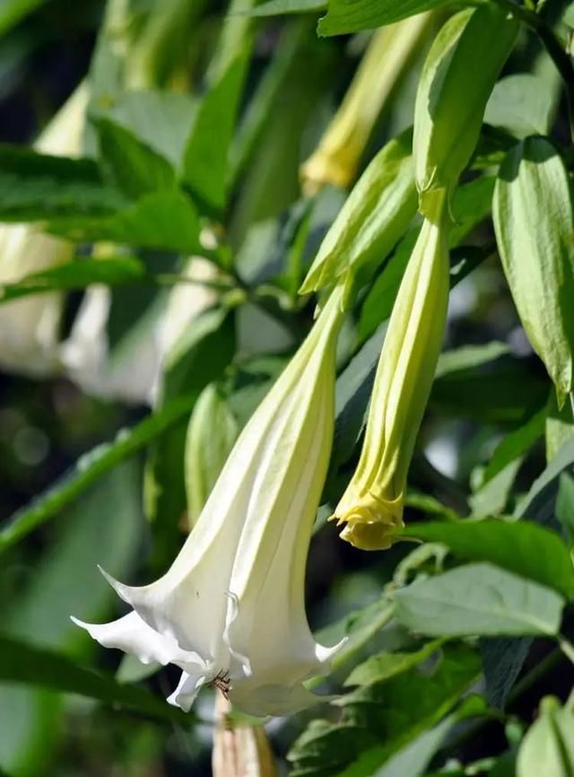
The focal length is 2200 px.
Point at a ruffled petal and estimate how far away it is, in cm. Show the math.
Pixel: (141, 641)
Opposite edges: (72, 617), (204, 664)
Apparent span = √((204 - 72)² + (664 - 617)²) = 140 px
Physical span ≈ 6.3 cm
Depth = focal length × physical span / apparent span = 2200 × 6.3 / 140 = 99.0 cm
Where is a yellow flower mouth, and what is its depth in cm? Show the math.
Pixel: (370, 521)
Opposite edges: (329, 519), (402, 519)
Apparent span = 402 - 329 = 73 px
Physical span ≈ 3.2 cm
Depth = focal length × physical span / apparent span = 2200 × 3.2 / 73 = 96.4 cm
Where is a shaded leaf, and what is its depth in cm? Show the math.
Pixel: (479, 605)
Opposite edges: (395, 599), (563, 605)
Apparent span = √((563 - 395)² + (605 - 599)²) = 168 px
Physical span ≈ 7.4 cm
Depth = focal length × physical span / apparent span = 2200 × 7.4 / 168 = 96.9 cm
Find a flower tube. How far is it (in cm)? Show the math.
Pixel: (250, 553)
Opposite edges: (189, 707), (336, 291)
Apparent span = √((336 - 189)² + (707 - 291)²) = 441 px
Physical span ≈ 19.7 cm
Depth = focal length × physical span / apparent span = 2200 × 19.7 / 441 = 98.3 cm
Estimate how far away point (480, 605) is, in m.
0.970
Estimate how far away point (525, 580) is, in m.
0.956
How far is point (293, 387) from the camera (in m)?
1.011
